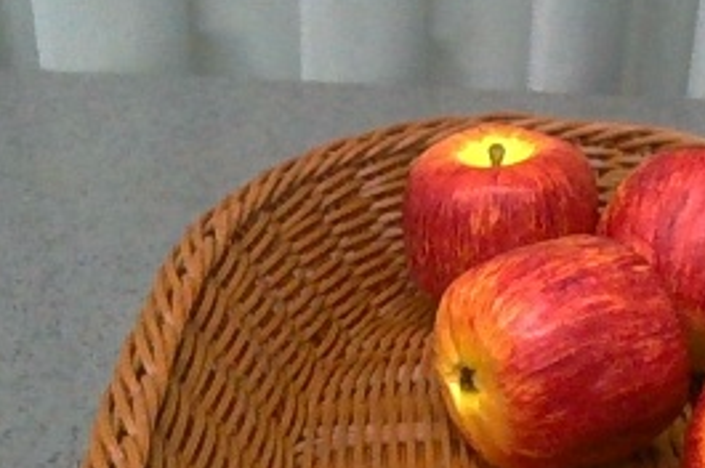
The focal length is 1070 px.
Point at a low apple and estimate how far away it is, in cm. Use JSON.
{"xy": [493, 187], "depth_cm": 33.9}
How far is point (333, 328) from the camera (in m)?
0.374
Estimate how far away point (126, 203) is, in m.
0.491
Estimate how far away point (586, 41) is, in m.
0.645
